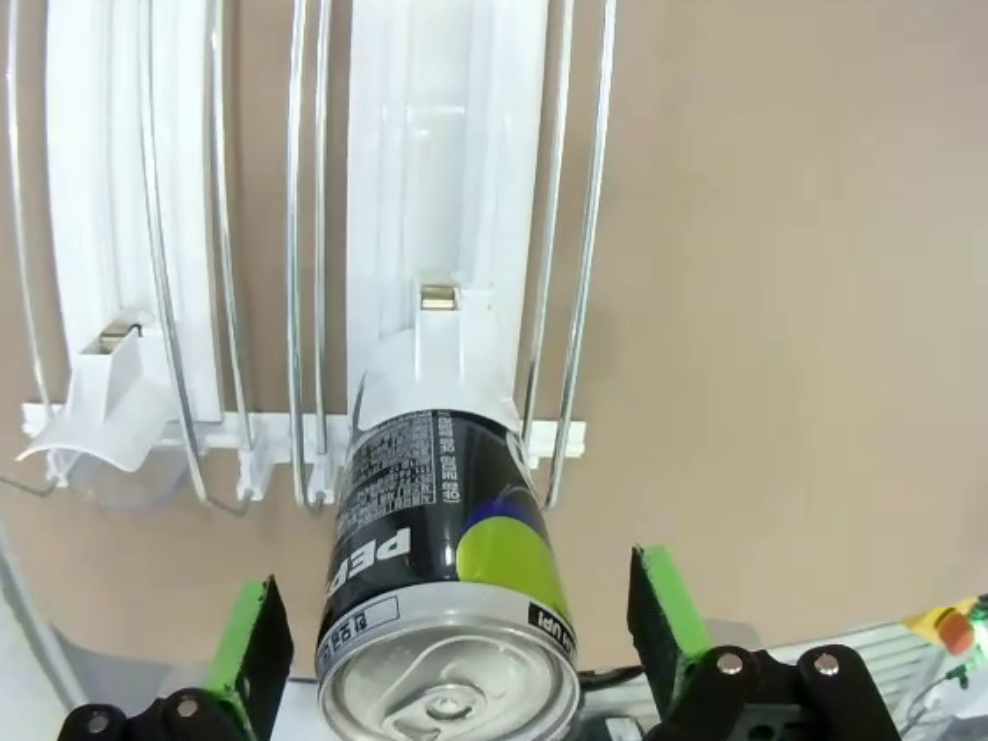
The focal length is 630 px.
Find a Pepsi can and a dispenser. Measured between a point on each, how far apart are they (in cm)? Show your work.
Pepsi can: at (436, 543), depth ~ 12.8 cm
Dispenser: at (444, 158), depth ~ 20.7 cm
Offset in the image plane ~ 11.3 cm
Depth offset = 20.7 - 12.8 = 7.9 cm
Distance = sqrt(offset in the image plane**2 + depth offset**2) = sqrt(11.3**2 + 7.9**2) = 13.8 cm
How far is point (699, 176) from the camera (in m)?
0.217
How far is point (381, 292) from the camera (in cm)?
22.7
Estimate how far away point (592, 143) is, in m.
0.211
